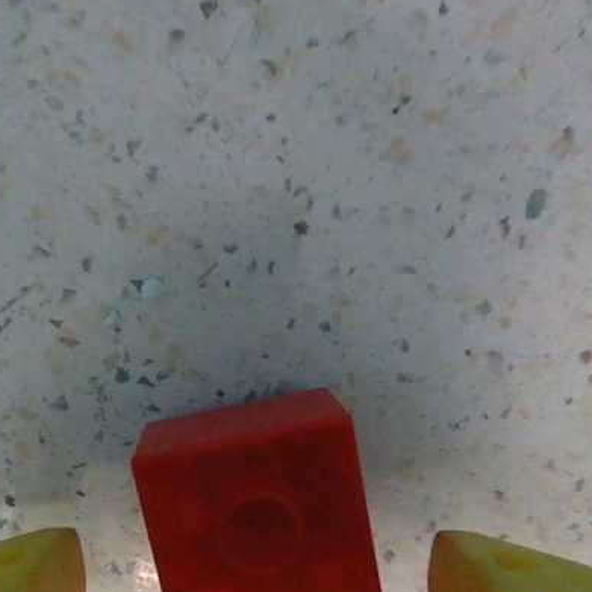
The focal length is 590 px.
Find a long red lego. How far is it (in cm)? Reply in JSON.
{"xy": [250, 489], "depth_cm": 8.5}
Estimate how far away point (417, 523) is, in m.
0.110
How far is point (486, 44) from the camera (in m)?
0.097
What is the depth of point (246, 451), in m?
0.084
